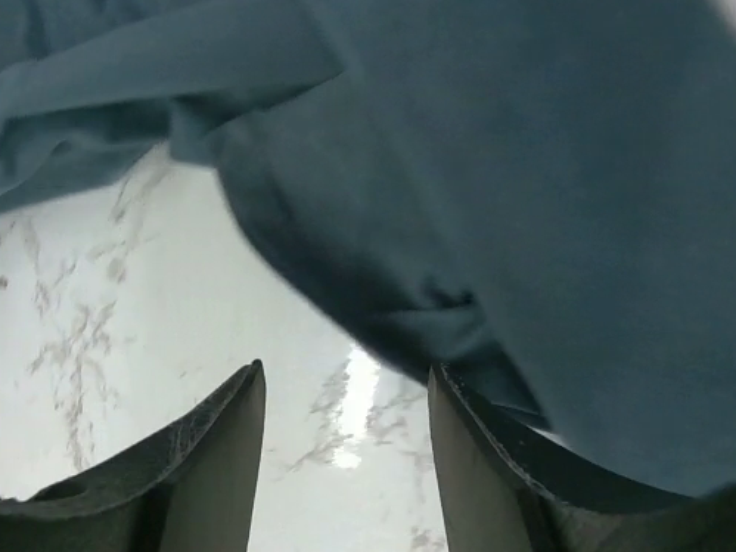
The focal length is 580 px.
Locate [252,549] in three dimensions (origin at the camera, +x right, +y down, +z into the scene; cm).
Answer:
(-5.8, 13.9, 28.4)

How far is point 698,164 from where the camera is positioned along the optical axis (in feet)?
0.639

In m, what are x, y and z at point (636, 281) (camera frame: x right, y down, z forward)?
(0.091, 0.002, 0.197)

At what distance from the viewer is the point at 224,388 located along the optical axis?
126 millimetres

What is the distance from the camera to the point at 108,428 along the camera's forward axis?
31.5 cm

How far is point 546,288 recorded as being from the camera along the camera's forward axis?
0.660 feet

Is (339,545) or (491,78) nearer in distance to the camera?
(491,78)

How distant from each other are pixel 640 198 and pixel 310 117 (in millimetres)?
123

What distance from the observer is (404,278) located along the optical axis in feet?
0.741

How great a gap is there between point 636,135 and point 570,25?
0.043 metres

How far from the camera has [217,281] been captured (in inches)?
11.07

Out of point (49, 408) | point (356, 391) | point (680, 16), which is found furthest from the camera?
point (49, 408)

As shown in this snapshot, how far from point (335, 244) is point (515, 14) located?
0.343 feet

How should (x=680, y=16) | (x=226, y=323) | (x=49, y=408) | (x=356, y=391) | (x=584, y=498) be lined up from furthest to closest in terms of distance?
1. (x=49, y=408)
2. (x=226, y=323)
3. (x=356, y=391)
4. (x=680, y=16)
5. (x=584, y=498)

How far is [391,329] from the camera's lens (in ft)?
0.750

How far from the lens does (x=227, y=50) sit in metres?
0.209

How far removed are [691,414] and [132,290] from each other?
26.1 centimetres

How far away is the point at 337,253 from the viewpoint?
235 mm

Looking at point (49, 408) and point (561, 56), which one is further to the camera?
point (49, 408)

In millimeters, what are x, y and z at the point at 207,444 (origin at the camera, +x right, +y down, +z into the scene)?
(-26, 28, 93)

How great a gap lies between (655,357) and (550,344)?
35 millimetres

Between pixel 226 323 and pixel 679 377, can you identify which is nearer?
pixel 679 377

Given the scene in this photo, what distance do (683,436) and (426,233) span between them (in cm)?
11.4
